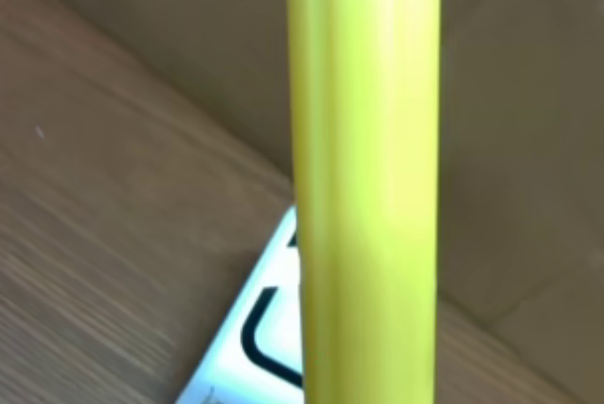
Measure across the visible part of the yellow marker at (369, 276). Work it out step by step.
Actual size ≈ 1.4 cm
Edge pixels: (302, 276), (434, 276)
Size in the image = 434 - 302 = 132 px
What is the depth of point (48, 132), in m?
0.36
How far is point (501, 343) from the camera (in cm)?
44.9
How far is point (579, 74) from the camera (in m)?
0.30
